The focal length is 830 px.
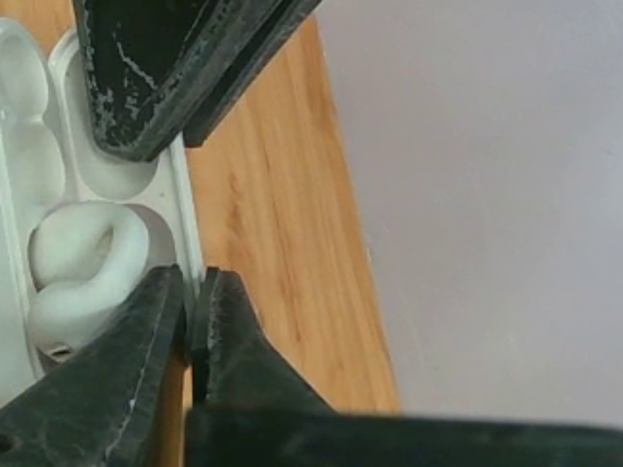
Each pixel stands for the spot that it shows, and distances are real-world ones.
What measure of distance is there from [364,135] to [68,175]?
53.3 centimetres

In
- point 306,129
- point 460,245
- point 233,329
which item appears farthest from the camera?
point 306,129

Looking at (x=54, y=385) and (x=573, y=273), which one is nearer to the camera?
(x=54, y=385)

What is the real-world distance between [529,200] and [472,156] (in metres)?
0.054

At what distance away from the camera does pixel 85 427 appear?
0.255 feet

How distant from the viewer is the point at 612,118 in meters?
0.537

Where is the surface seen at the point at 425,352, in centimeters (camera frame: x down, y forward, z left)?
(8.6, 62.1, -8.1)

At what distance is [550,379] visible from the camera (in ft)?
1.840

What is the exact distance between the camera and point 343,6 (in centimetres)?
68.0

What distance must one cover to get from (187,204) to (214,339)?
43mm

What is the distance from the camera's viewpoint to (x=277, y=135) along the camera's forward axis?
2.035 ft

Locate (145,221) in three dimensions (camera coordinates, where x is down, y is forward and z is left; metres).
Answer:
(-0.002, 0.142, 0.029)

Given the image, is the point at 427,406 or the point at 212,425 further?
the point at 427,406

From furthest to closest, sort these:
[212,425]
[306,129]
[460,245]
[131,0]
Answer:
[306,129], [460,245], [131,0], [212,425]

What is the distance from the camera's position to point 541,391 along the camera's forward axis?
0.564 meters

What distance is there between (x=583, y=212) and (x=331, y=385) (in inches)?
7.95

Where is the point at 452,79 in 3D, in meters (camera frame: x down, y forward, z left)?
(-0.112, 0.612, -0.101)

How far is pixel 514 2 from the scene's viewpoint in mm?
581

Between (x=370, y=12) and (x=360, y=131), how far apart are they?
0.096 meters

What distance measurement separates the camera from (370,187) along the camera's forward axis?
658 mm

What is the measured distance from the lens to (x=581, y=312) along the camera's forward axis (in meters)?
0.547

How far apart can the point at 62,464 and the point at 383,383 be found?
0.571 meters

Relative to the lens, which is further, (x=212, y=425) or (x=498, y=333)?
(x=498, y=333)
